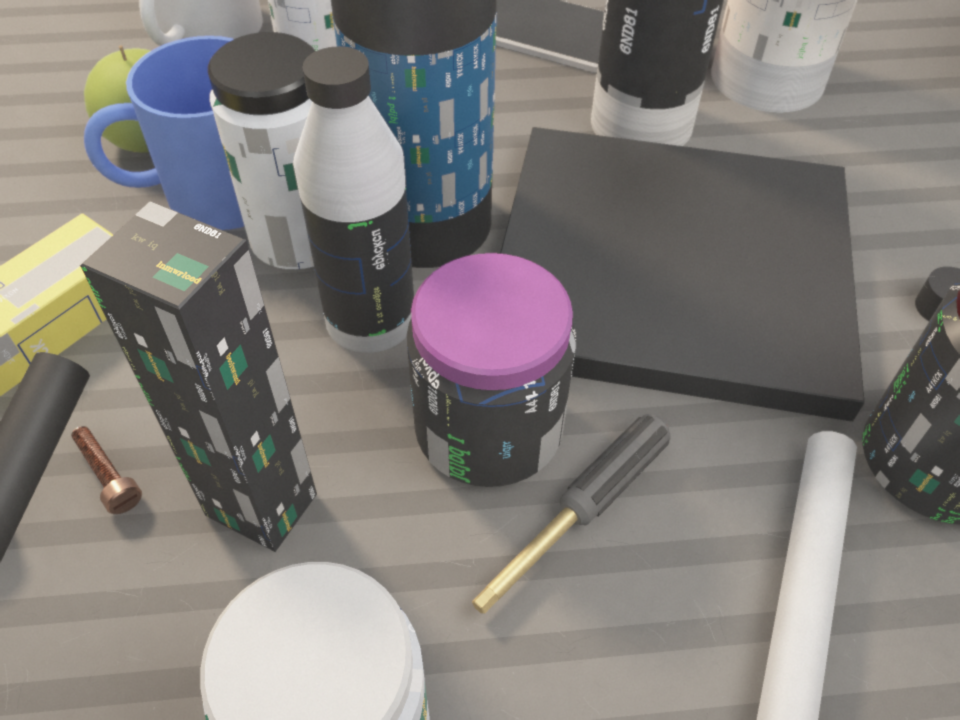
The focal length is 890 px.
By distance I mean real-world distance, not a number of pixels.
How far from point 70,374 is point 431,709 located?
0.701 ft

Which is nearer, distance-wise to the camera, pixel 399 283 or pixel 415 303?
pixel 415 303

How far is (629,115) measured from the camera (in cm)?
61.9

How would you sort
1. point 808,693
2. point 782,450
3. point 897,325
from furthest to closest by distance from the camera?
point 897,325, point 782,450, point 808,693

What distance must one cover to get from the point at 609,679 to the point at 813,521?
0.127m

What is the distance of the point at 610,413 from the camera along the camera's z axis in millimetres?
503

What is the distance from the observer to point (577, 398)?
510 mm

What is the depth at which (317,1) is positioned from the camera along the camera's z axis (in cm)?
63.7

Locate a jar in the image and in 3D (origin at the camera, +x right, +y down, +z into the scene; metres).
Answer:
(264,138), at (-0.117, -0.120, 0.481)

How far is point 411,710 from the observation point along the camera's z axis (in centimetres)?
32.3

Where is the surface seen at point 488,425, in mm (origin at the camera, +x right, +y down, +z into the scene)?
(4, 31, 421)

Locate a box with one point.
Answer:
[697, 269]

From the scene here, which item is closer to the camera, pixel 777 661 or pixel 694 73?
pixel 777 661

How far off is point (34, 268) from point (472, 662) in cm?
33.7

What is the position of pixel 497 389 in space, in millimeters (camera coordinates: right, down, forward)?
(8, 13, 404)

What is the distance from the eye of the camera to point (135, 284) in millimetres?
307

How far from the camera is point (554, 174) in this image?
0.598 meters

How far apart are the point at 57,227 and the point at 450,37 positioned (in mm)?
313

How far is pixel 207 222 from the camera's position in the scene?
0.587m
